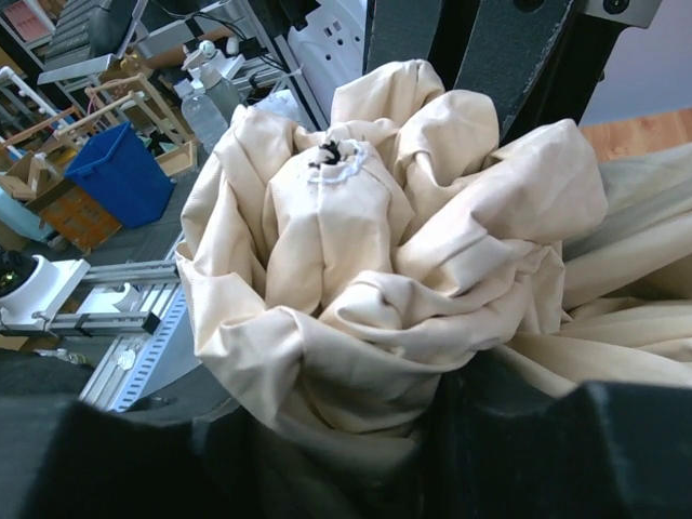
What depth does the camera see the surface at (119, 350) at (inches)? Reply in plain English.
29.2 inches or so.
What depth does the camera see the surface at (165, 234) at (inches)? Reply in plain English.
96.9 inches or so.
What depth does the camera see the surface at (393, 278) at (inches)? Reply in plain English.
2.9 inches or so.
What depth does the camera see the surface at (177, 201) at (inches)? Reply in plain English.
103.3 inches or so.
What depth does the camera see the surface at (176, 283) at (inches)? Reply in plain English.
31.5 inches or so.
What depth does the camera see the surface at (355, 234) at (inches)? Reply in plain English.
3.1 inches or so.
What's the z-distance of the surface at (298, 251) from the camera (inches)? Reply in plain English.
Roughly 3.1 inches from the viewpoint.
